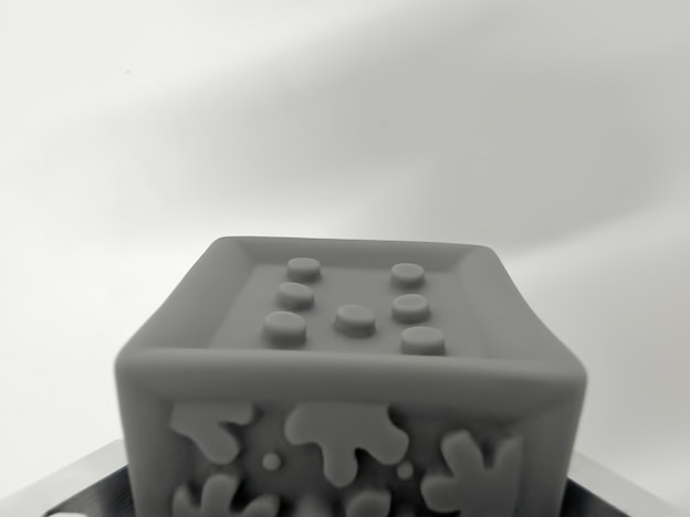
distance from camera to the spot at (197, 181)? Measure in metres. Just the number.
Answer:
0.20
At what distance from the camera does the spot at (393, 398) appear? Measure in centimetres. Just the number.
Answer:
7
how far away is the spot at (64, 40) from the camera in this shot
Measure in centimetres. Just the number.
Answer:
19
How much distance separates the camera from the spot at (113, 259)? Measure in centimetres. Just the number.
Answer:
21
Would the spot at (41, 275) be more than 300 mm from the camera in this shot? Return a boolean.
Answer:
false
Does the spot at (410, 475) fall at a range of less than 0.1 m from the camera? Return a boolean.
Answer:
true
